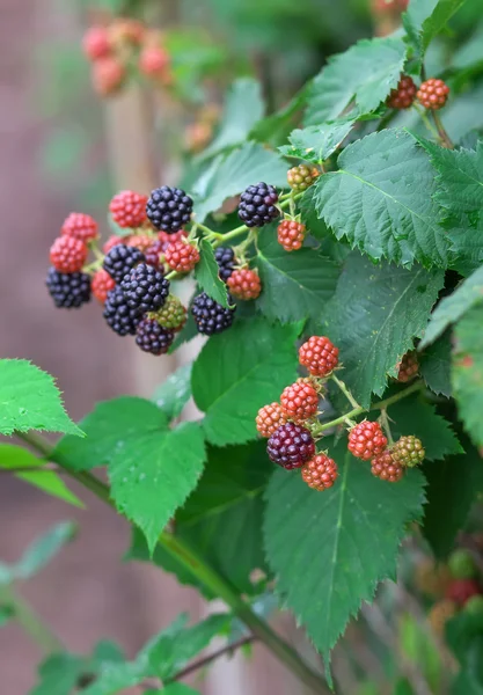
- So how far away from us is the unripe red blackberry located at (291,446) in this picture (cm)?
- 48.7 centimeters
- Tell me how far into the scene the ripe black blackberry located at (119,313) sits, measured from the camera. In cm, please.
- 52.9 centimeters
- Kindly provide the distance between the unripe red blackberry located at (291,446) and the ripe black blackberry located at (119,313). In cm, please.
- 10.2 centimeters
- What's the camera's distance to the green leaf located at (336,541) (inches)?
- 21.0 inches
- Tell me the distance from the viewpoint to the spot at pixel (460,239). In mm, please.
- 473 millimeters
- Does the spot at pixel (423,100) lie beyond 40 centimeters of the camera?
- yes
